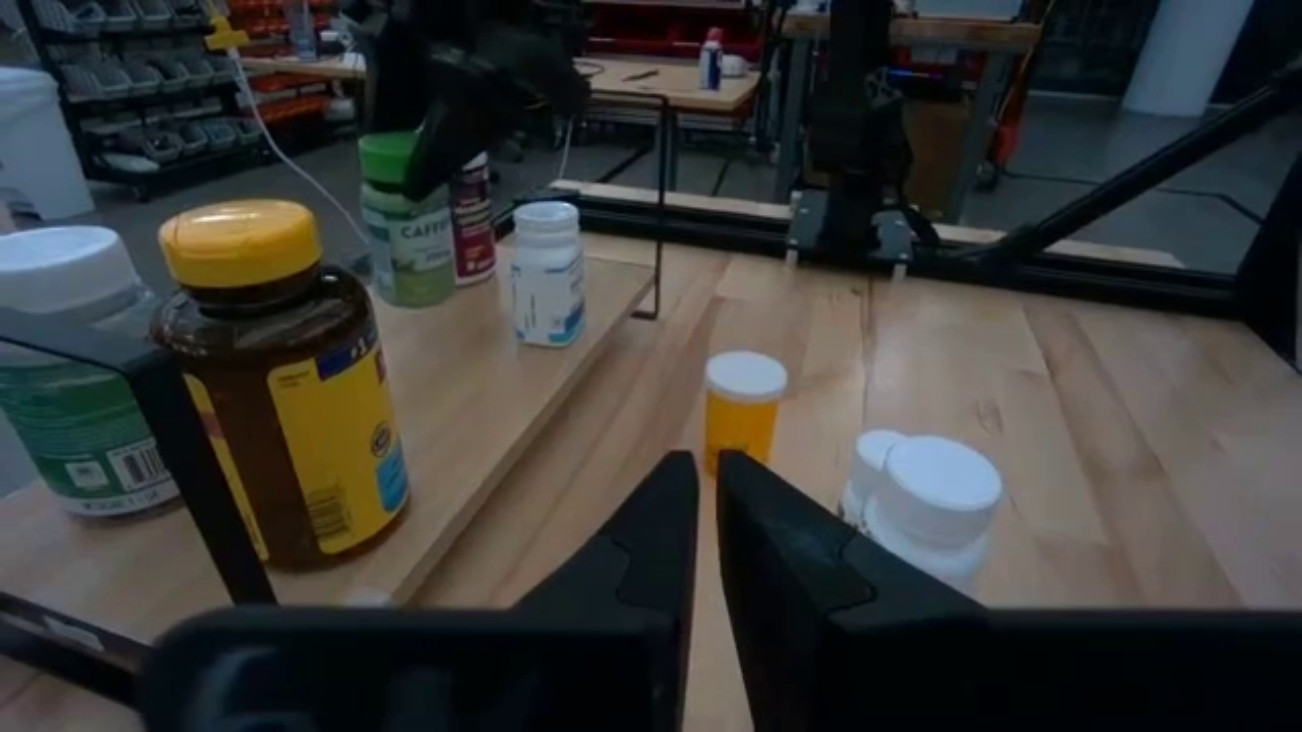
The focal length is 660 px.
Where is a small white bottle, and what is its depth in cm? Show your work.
Pixel: (928, 511)
Edge pixels: (883, 484), (988, 529)
Size in the image = sqrt((988 - 883)^2 + (529 - 484)^2) = 114 px
True size: about 4.1 cm
Depth = focal length * true size / size in the image = 660 * 4.1 / 114 = 23.7 cm
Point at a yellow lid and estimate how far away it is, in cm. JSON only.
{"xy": [241, 242], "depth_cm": 20.8}
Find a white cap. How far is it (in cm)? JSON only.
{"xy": [66, 263], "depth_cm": 23.9}
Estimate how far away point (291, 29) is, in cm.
230.9
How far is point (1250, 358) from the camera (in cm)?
54.1
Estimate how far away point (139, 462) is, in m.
0.271
